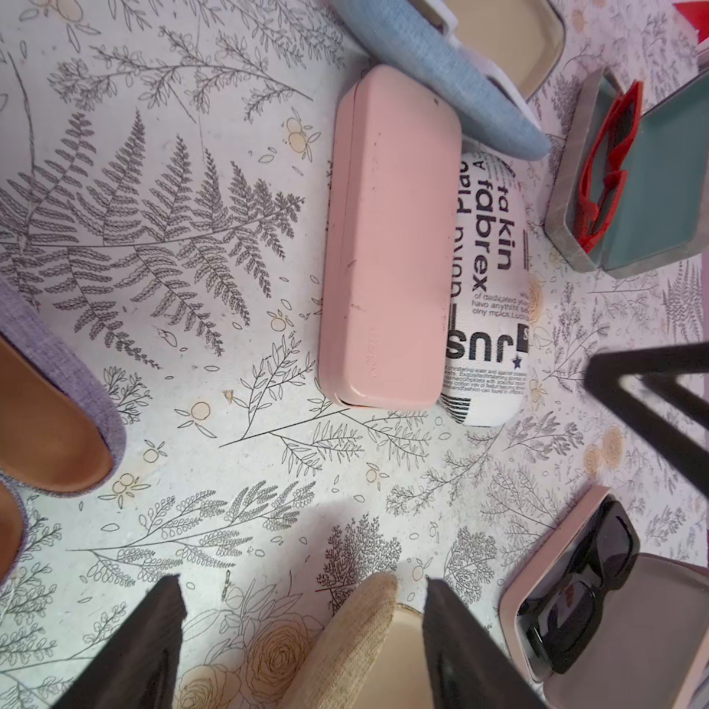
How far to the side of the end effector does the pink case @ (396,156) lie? 0.042 m to the right.
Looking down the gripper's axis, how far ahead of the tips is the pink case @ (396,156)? 0.165 m along the approach axis.
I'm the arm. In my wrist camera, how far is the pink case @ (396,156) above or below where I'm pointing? 0.086 m up relative to the gripper axis.
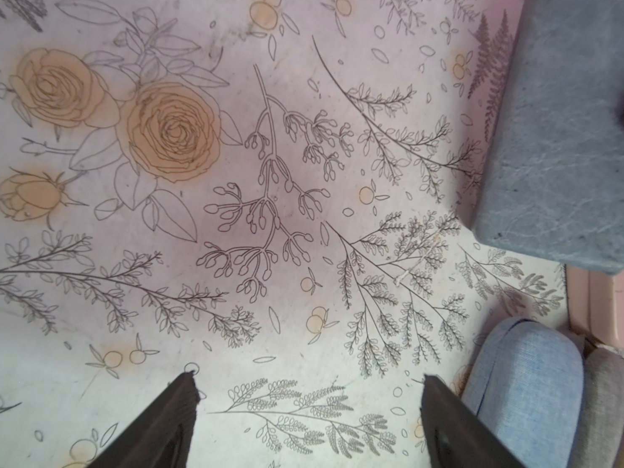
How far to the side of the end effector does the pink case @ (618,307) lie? 0.202 m to the right.
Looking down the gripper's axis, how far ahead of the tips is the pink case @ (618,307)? 0.082 m along the approach axis.
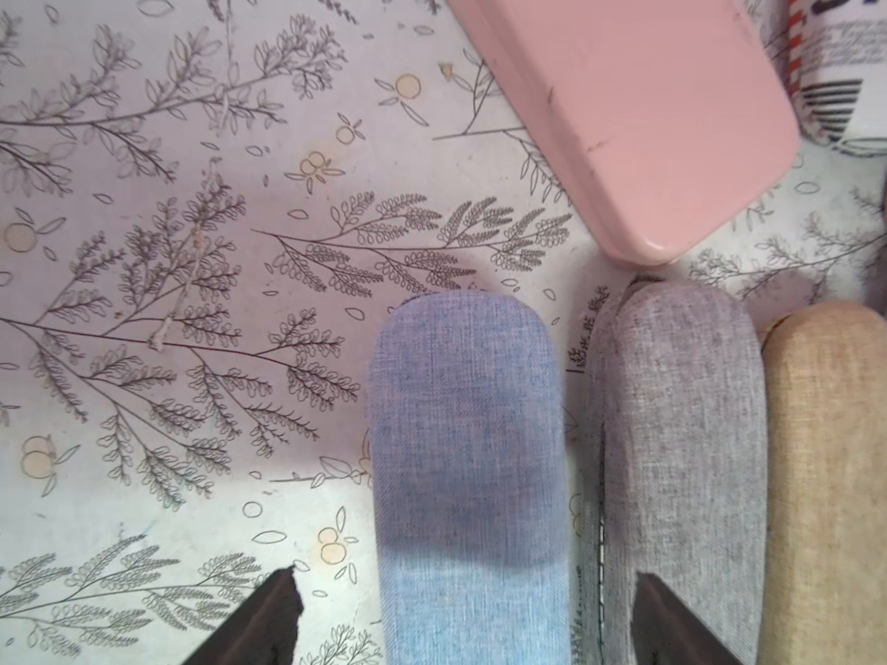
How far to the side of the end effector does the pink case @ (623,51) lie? 0.044 m to the right.
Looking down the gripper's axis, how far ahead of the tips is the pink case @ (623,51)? 0.089 m along the approach axis.
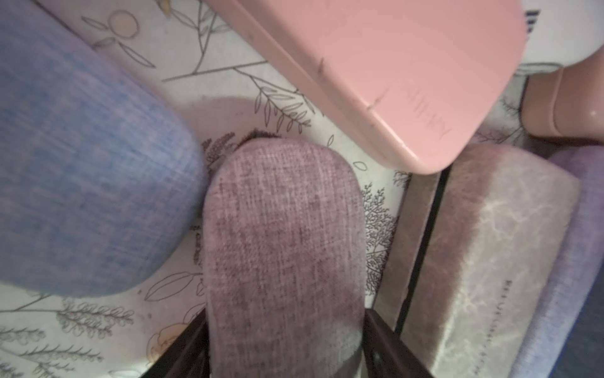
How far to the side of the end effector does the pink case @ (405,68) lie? 0.036 m to the right.
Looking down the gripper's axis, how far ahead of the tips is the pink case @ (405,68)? 0.016 m along the approach axis.
